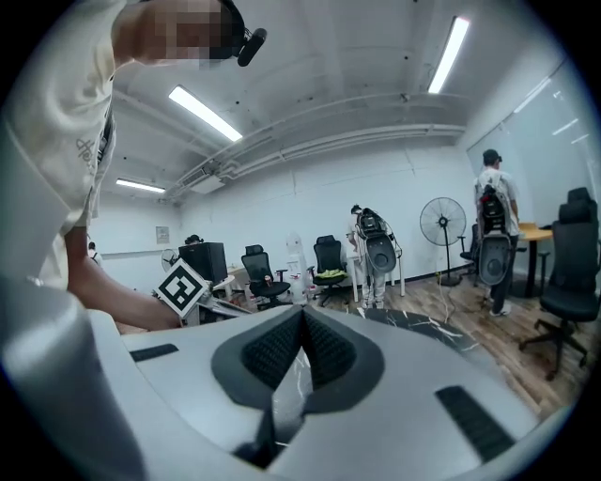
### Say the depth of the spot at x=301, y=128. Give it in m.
2.51 meters

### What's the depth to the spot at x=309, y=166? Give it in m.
2.79 meters

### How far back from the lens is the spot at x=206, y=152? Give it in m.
2.41 meters

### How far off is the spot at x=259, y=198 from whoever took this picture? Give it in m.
3.13 meters

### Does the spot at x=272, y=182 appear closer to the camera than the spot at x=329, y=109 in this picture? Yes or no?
no

